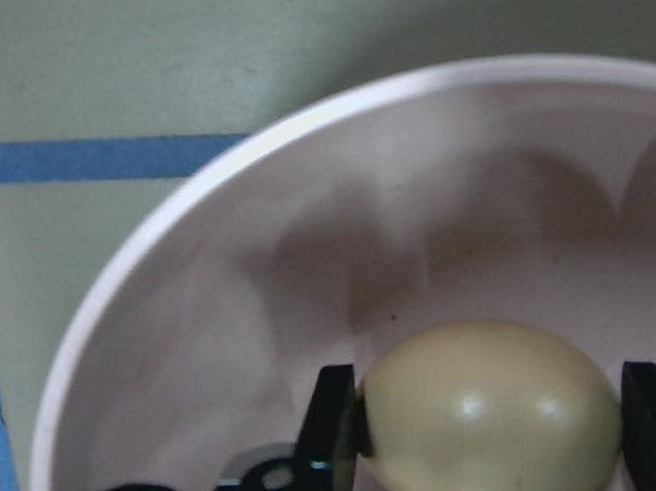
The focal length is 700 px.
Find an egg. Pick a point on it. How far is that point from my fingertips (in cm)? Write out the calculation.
Where the fingertips would meet: pixel (485, 402), depth ~ 16.0 cm
Egg: pixel (490, 413), depth ~ 14.2 cm
Ahead = object depth - fingertip depth = 14.2 - 16.0 = -1.8 cm
Right of the fingertips ~ -0.1 cm
Down from the fingertips ~ -0.4 cm
Distance = sqrt(ahead**2 + right**2 + down**2) = sqrt((-1.8)**2 + (-0.1)**2 + (-0.4)**2) = 1.8 cm
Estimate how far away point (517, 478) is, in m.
0.140
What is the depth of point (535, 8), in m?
0.157
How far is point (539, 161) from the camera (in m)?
0.151
